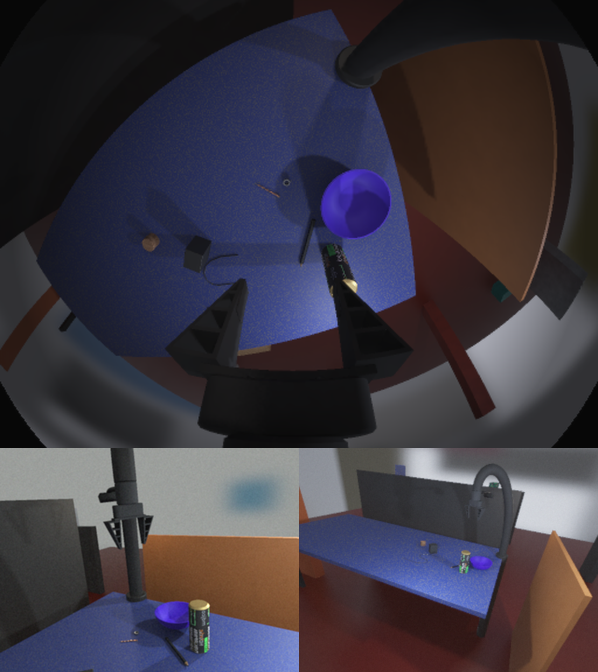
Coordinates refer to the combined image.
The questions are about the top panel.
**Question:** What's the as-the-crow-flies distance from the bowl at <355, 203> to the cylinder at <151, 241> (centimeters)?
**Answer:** 48.6

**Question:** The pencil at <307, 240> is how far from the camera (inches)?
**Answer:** 18.1

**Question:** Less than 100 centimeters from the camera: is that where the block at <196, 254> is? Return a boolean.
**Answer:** True

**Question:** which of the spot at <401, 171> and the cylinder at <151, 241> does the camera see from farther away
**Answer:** spot at <401, 171>

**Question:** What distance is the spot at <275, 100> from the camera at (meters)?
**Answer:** 0.342

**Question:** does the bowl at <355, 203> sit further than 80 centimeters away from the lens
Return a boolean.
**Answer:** False

